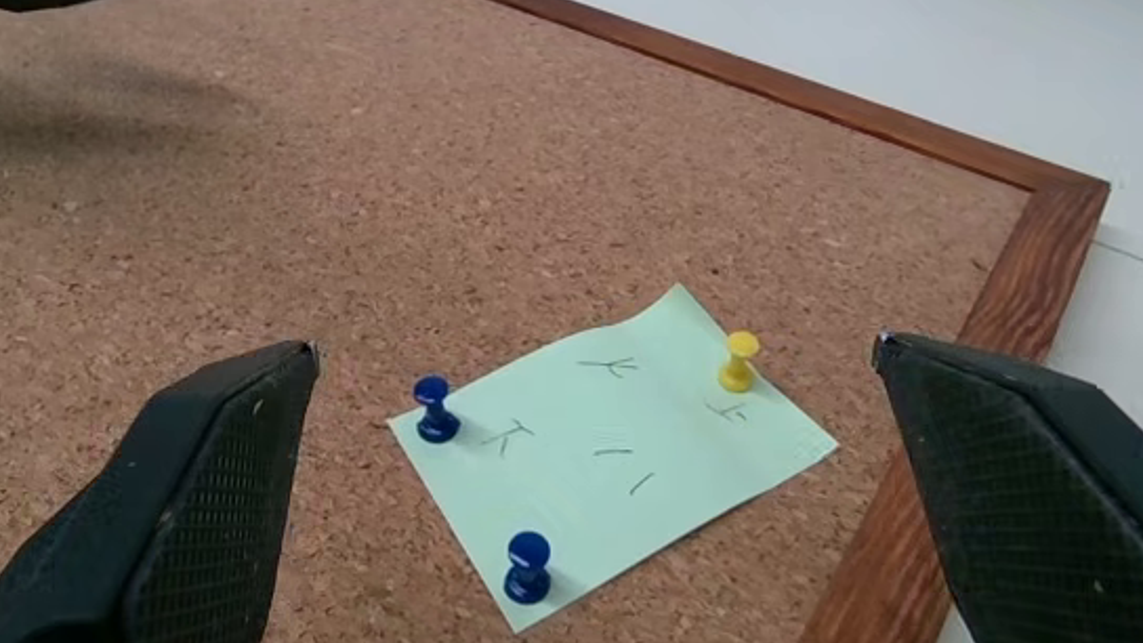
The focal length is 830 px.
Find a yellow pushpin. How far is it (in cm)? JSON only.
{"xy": [738, 375], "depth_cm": 17.4}
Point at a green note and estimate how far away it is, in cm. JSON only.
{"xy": [606, 442], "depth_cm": 16.3}
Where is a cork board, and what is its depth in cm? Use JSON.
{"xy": [312, 141], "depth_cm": 24.1}
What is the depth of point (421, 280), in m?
0.198
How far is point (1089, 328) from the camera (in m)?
0.214
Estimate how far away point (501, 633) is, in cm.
13.4
